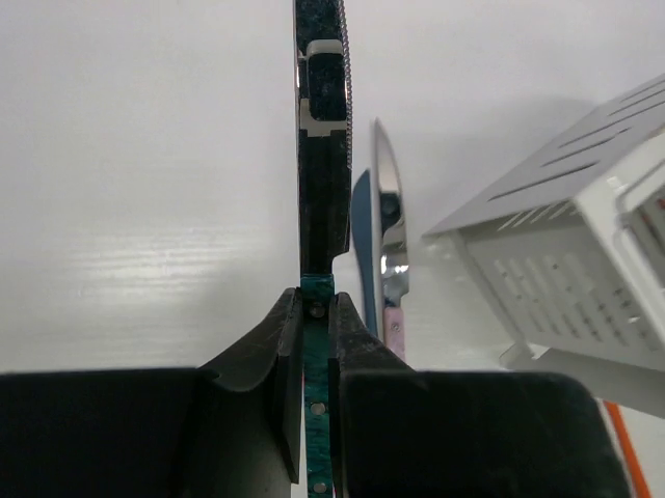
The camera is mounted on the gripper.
**Would you say pixel (211,61) lies more than 600 mm from where the camera is?**
nope

**Could you estimate how much farther pixel (254,146) is from the camera than pixel (291,296)?**
104 mm

**Straight-line distance, pixel (361,211) to pixel (439,359)?**
108 mm

**What's the range from the camera to pixel (439,359)?**
263 mm

**Given 200 mm, is pixel (361,211) nearer the camera than that?**
nope

**How far does pixel (87,189) lie from the point of view of this shot?**
219 mm

**How far off is pixel (271,220) from whoever took this picture?**
242 mm

